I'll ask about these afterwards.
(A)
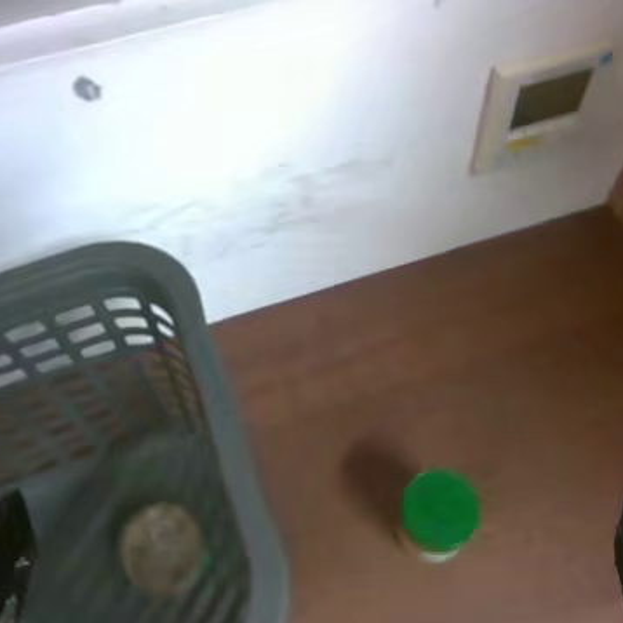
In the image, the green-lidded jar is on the right.
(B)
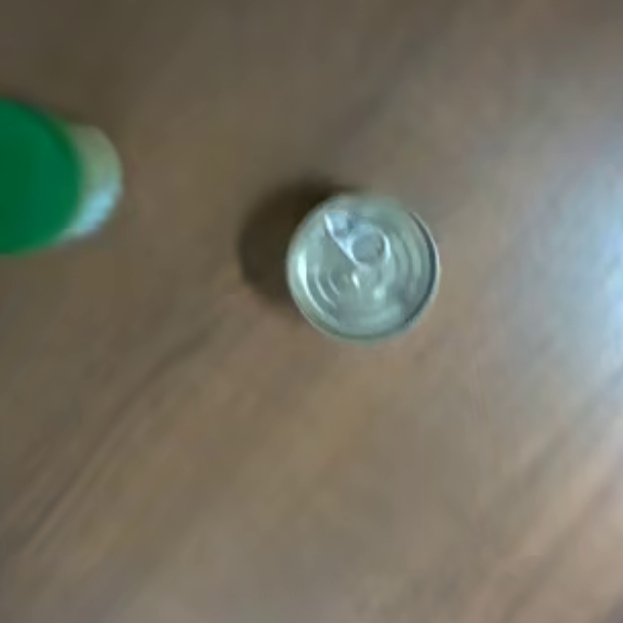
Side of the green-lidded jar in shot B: left.
